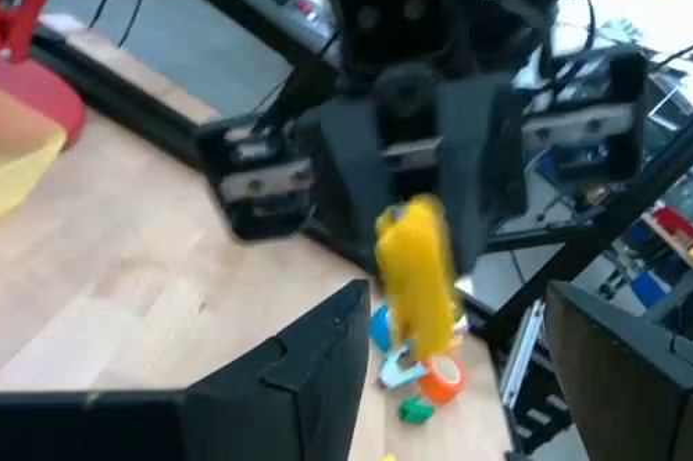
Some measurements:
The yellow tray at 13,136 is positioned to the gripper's left.
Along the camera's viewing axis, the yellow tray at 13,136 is 35.0 cm out.
